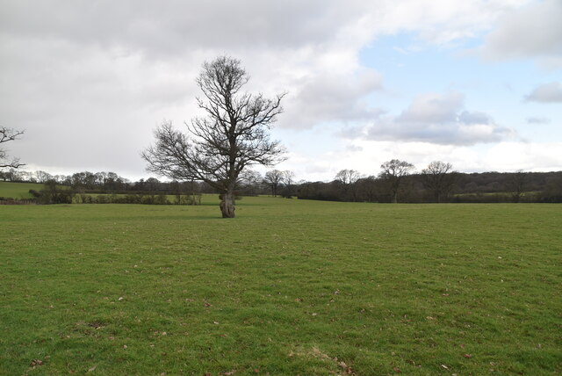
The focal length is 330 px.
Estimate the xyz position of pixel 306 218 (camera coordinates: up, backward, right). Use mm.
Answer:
(-3076, -33750, 2541)

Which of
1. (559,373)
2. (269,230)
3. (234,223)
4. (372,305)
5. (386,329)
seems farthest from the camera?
(234,223)

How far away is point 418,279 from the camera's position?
1130 centimetres

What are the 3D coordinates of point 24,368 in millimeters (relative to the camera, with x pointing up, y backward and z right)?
(-3321, -6117, -4727)

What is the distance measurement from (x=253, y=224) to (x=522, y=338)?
22226mm

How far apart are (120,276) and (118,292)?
5.73 ft

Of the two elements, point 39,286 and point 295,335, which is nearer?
point 295,335

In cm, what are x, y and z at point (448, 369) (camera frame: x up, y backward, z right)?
(-335, -614, 309)

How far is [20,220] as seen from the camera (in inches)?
1261

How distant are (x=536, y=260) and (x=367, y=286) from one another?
8.30m

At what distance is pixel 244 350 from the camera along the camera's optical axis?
6824 millimetres

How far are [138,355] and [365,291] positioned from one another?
6.57 metres

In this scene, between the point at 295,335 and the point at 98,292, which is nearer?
the point at 295,335

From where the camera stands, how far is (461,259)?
13945 millimetres

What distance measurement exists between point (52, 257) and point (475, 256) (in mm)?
18366

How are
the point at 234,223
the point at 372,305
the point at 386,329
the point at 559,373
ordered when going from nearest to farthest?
1. the point at 559,373
2. the point at 386,329
3. the point at 372,305
4. the point at 234,223

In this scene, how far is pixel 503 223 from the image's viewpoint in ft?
82.5

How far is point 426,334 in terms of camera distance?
751 centimetres

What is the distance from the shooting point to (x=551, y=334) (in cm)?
748

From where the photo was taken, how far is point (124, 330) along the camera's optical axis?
7625mm

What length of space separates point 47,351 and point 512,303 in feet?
37.1

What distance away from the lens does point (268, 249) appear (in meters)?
16.2

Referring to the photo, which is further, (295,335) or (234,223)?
(234,223)
